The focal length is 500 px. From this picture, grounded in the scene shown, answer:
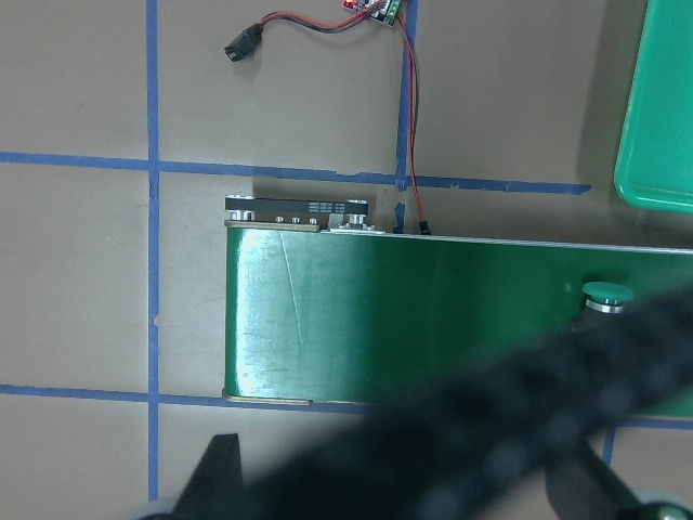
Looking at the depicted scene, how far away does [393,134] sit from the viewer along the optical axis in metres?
0.480

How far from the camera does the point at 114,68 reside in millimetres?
470

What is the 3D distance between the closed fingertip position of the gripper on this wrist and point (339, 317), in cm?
27.3

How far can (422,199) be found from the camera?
489mm

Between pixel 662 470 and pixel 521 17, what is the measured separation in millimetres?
486

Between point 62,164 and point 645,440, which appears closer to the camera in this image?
point 62,164

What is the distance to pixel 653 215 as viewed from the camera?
0.492 m

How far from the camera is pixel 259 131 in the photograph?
479 mm

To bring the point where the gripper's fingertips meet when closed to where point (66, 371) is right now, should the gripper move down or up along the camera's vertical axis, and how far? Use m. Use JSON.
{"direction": "down", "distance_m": 0.055}

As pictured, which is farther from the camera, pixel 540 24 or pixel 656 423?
pixel 656 423

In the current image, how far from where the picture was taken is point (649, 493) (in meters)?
0.536

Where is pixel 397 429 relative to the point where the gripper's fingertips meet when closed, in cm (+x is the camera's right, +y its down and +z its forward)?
(0.5, 0.4, 2.4)

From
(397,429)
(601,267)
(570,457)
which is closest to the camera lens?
(570,457)

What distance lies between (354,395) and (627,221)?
31.6 centimetres

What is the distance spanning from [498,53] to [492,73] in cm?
1.8

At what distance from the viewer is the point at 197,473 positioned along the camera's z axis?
0.401 feet

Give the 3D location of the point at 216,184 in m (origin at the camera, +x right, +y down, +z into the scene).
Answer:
(-0.129, -0.075, 0.487)

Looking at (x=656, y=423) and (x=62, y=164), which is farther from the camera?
(x=656, y=423)

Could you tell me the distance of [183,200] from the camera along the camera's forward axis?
0.489 metres

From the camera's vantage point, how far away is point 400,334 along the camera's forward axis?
433 millimetres

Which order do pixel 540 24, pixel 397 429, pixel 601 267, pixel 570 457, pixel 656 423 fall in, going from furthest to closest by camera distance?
1. pixel 656 423
2. pixel 540 24
3. pixel 601 267
4. pixel 397 429
5. pixel 570 457

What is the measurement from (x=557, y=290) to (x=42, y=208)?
487mm

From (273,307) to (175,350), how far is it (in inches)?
5.80

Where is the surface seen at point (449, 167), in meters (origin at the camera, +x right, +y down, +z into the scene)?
(0.097, -0.091, 0.485)

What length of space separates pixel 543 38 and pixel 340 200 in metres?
0.241

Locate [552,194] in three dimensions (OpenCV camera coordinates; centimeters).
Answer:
(19.8, -6.6, 48.9)

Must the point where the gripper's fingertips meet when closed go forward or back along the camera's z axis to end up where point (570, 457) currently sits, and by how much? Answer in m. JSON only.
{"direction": "back", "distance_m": 0.031}
